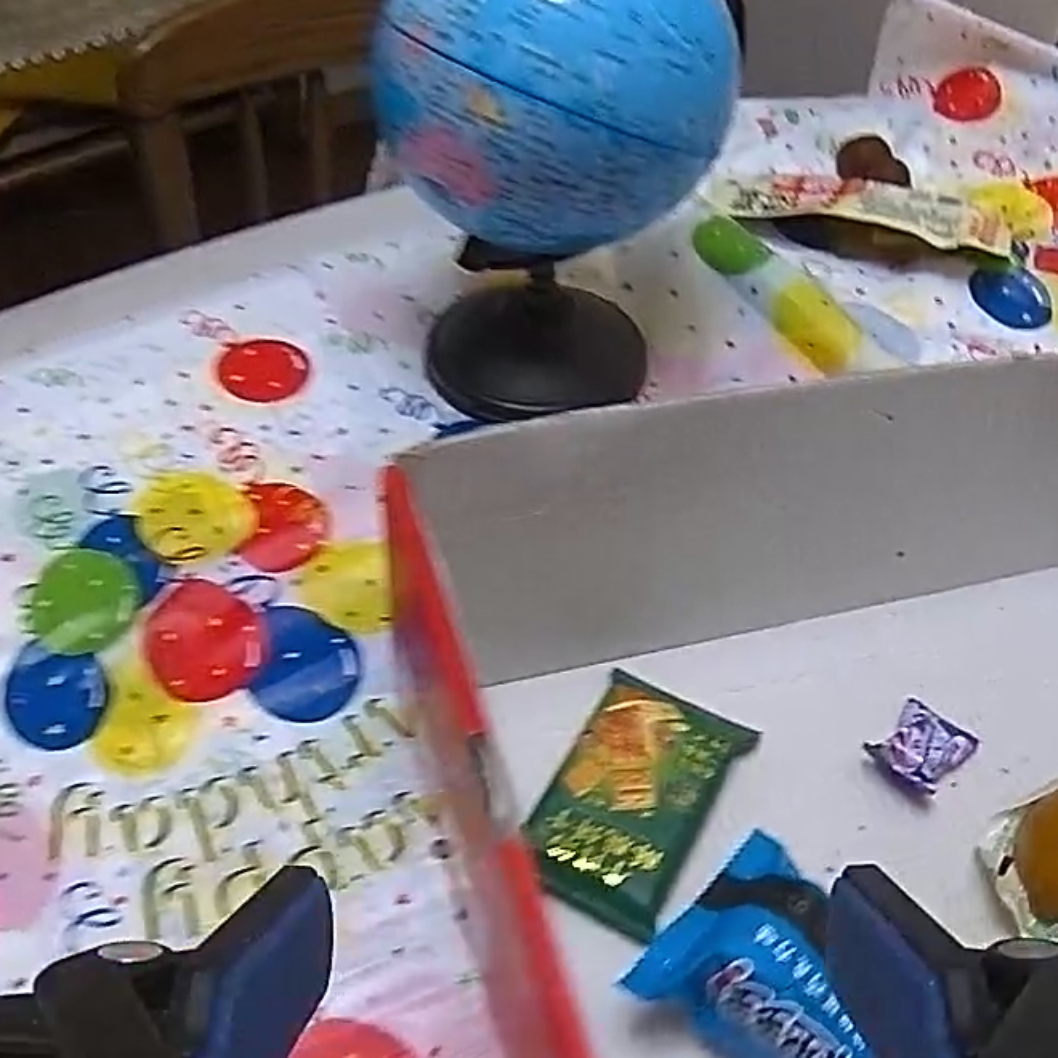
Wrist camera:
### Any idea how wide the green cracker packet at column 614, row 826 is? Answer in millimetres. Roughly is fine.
About 47 millimeters

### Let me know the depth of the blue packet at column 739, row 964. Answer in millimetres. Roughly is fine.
About 299 millimeters

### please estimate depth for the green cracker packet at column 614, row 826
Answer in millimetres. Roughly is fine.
About 359 millimeters

